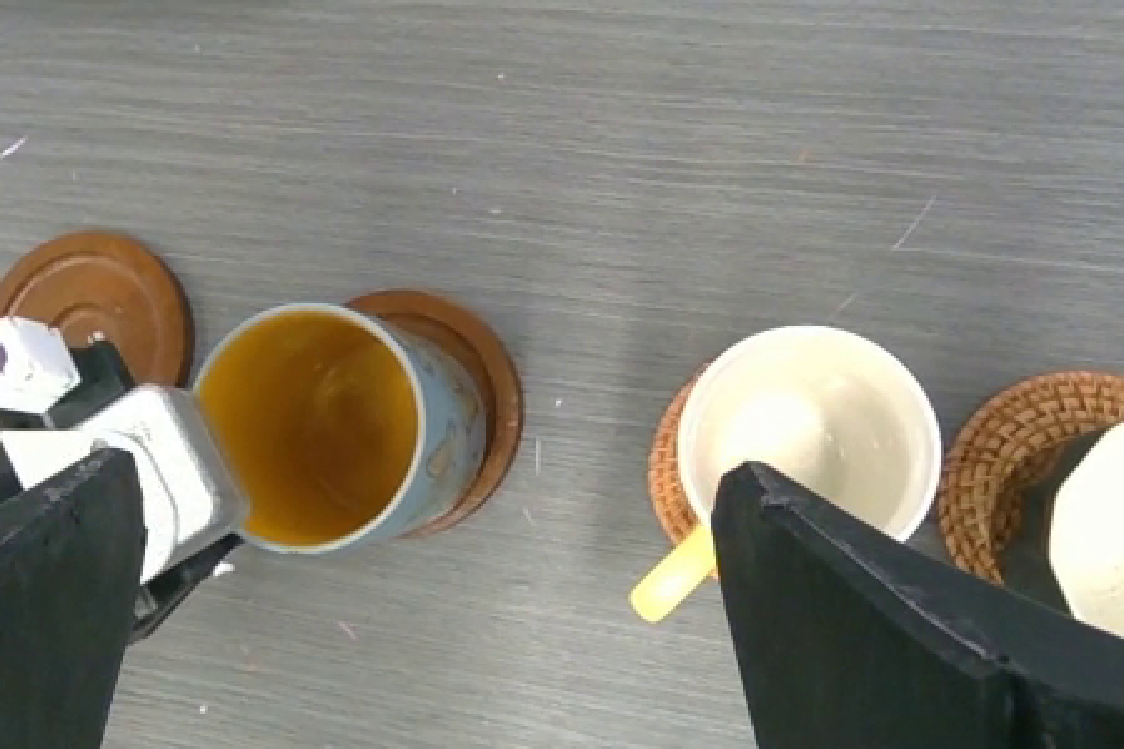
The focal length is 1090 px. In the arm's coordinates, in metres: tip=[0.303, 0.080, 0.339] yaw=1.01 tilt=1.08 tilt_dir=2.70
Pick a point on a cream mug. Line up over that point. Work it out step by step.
Cream mug: at (809, 404)
Where the gripper would land: (594, 535)
Offset right in the image: about 0.079 m
Offset up in the image: about 0.040 m
Image right, in the arm's axes = (cos(yaw), sin(yaw)) = (cos(1.01), sin(1.01)) = (0.532, 0.847)
Image up, in the arm's axes = (-sin(yaw), cos(yaw)) = (-0.847, 0.532)
Move = offset right * image right + offset up * image up = 0.079 * (0.532, 0.847) + 0.040 * (-0.847, 0.532) = (0.008, 0.088) m
Goal = tip + move = (0.303, 0.080) + (0.008, 0.088) = (0.311, 0.168) m
Length of the move = sqrt(0.008^2 + 0.088^2) = 0.088 m
Lined up already (within 0.02 m)? 0.088 >= 0.02, so no
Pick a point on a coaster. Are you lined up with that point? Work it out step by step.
Coaster: at (1067, 404)
Where the gripper would land: (594, 535)
Offset right in the image: about 0.188 m
Offset up in the image: about 0.050 m
Image right, in the arm's axes = (cos(yaw), sin(yaw)) = (cos(1.01), sin(1.01)) = (0.532, 0.847)
Image up, in the arm's axes = (-sin(yaw), cos(yaw)) = (-0.847, 0.532)
Move = offset right * image right + offset up * image up = 0.188 * (0.532, 0.847) + 0.050 * (-0.847, 0.532) = (0.058, 0.186) m
Goal = tip + move = (0.303, 0.080) + (0.058, 0.186) = (0.361, 0.266) m
Length of the move = sqrt(0.058^2 + 0.186^2) = 0.195 m
Lined up (within 0.02 m)? 0.195 >= 0.02, so no
